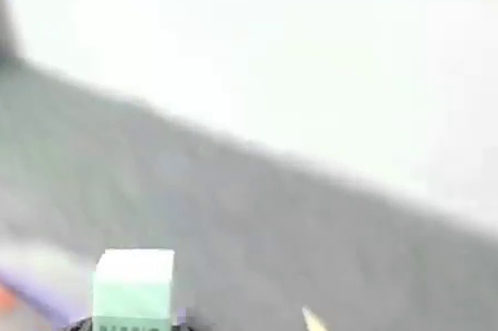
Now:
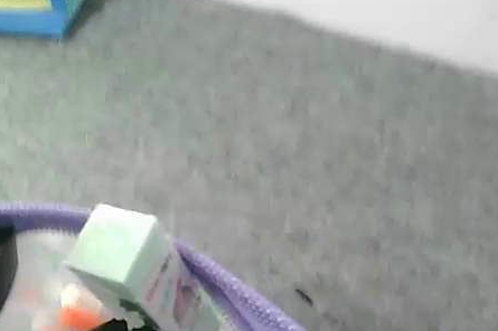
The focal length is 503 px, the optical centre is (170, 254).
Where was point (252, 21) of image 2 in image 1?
[116, 109]
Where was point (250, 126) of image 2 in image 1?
[109, 183]
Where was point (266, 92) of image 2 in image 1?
[124, 159]
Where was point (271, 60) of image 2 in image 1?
[129, 138]
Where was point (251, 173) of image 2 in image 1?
[107, 217]
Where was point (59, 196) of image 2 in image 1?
out of view
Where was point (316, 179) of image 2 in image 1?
[158, 224]
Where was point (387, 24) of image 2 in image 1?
[216, 118]
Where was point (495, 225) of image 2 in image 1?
[286, 260]
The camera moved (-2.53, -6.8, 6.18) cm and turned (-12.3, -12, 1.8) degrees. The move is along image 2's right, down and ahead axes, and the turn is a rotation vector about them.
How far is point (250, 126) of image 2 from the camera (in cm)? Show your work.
In image 1: (109, 183)
Lens distortion: small
Corrected for the turn = (109, 183) rotated by (12.3, 12, -1.8) degrees = (211, 68)
Parallax in y = 68 - 126 = -58 px
Pixels from centre = 68 - 254 = -186 px
Depth = (focal length * move down - pixels from centre * move ahead) / parallax = (503 * (-6.8) - (-186) * 6.18) / (-58) = (-3420.4 - (-1149.48)) / (-58) = -2270.92 / (-58) = 39.2 cm
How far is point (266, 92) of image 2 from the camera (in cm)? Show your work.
In image 1: (124, 159)
Lens distortion: small
Corrected for the turn = (124, 159) rotated by (12.3, 12, -1.8) degrees = (226, 40)
Parallax in y = 40 - 92 = -52 px
Pixels from centre = 40 - 254 = -214 px
Depth = (focal length * move down - pixels from centre * move ahead) / parallax = (503 * (-6.8) - (-214) * 6.18) / (-52) = (-3420.4 - (-1322.52)) / (-52) = -2097.88 / (-52) = 40.3 cm
